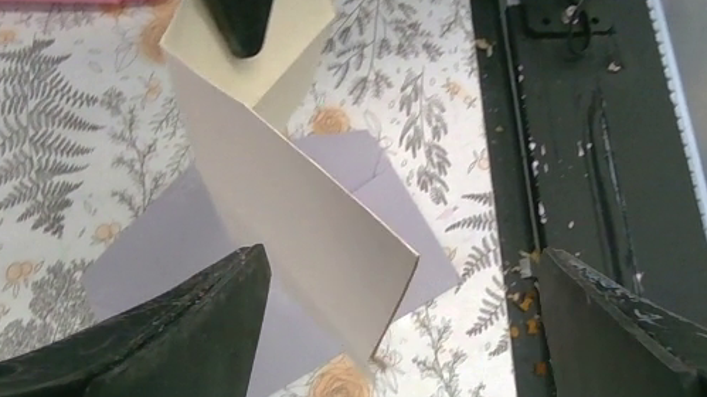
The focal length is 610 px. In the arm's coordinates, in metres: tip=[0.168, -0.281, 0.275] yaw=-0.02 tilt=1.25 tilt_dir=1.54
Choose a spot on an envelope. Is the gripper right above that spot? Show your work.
Envelope: pixel (176, 240)
Where the gripper would land: (380, 367)
Error right in the picture ≈ -0.139 m
Error up in the picture ≈ 0.079 m
Picture right, in the arm's axes = (cos(yaw), sin(yaw)) = (cos(-0.02), sin(-0.02)) = (1.000, -0.020)
Picture up, in the arm's axes = (-sin(yaw), cos(yaw)) = (0.020, 1.000)
Move = error right × picture right + error up × picture up = -0.139 × (1.000, -0.020) + 0.079 × (0.020, 1.000) = (-0.137, 0.082) m
New position = tip + move = (0.168, -0.281) + (-0.137, 0.082) = (0.031, -0.199) m
Length of the move = √((-0.137)² + 0.082²) = 0.160 m
Lined up (within 0.02 m)? 0.160 ≥ 0.02, so no
